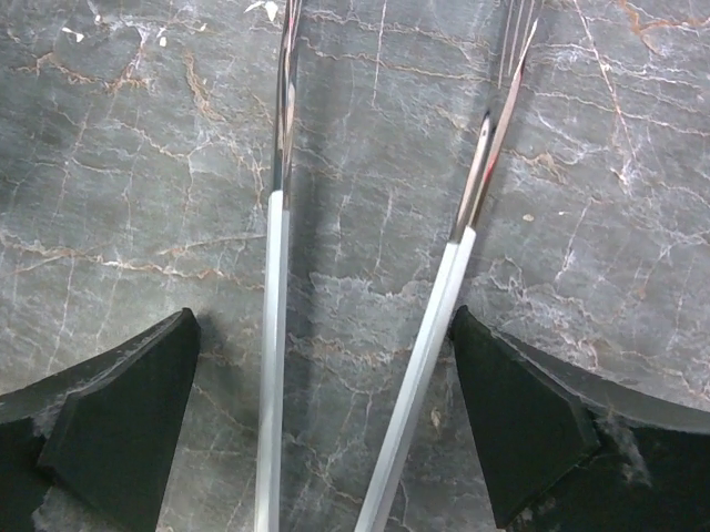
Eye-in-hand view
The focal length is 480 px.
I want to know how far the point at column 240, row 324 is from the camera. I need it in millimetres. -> 154 mm from the camera.
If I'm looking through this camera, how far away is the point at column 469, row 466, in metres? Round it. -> I'd estimate 0.15 m.
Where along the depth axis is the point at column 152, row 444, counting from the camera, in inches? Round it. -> It's roughly 4 in from the lens.
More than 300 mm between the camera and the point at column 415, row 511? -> No.
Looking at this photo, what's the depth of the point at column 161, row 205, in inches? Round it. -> It's roughly 6 in from the lens.
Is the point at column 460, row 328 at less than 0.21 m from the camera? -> Yes.
